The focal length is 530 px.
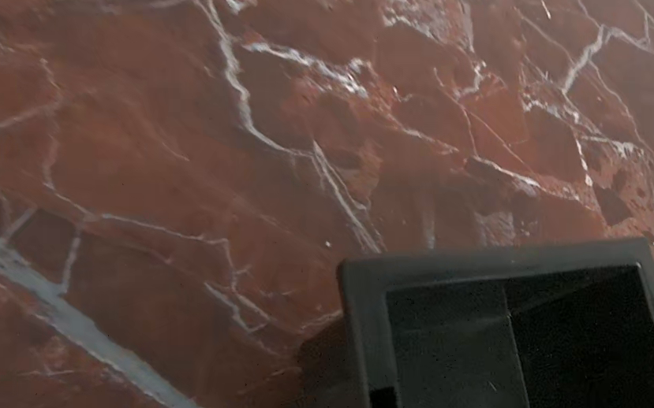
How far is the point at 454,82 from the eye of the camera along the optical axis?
0.275 m

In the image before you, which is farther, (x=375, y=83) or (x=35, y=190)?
(x=375, y=83)

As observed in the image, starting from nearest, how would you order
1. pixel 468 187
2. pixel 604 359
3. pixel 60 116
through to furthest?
pixel 604 359, pixel 60 116, pixel 468 187

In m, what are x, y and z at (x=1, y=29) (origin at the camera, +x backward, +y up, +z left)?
(-0.210, 0.054, 0.104)

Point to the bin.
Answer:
[495,256]

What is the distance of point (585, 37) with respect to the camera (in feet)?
1.087

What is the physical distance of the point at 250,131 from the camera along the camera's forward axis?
226mm

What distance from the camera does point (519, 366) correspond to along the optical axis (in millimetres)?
222

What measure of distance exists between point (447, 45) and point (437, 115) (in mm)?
43

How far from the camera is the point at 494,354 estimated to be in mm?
221

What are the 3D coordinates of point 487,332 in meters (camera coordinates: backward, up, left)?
(-0.223, -0.053, -0.071)

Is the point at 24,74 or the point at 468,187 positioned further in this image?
the point at 468,187

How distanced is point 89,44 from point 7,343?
0.101 metres

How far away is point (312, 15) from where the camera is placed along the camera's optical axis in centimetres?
25.7

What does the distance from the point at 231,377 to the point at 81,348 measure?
0.045 meters

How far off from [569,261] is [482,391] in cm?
8.0

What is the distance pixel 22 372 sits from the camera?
175mm

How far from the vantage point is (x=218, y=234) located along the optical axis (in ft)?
0.678
